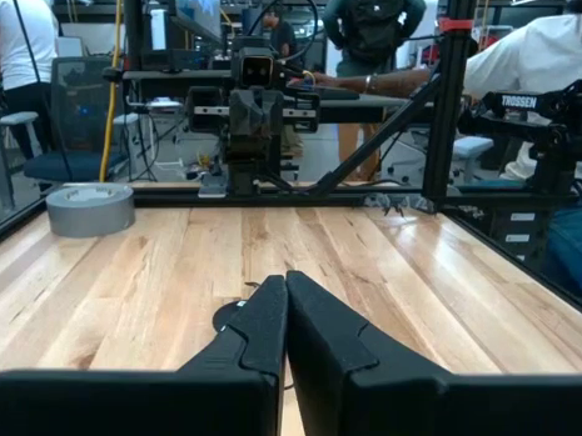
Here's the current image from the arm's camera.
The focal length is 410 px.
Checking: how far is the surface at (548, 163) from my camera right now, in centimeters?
86.5 cm from the camera.
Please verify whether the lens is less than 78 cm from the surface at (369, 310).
yes
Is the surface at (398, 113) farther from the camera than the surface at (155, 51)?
no
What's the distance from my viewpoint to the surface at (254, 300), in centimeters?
The depth is 8.2 cm.
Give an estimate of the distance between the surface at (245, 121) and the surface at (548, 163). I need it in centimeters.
Approximately 66.4 cm.
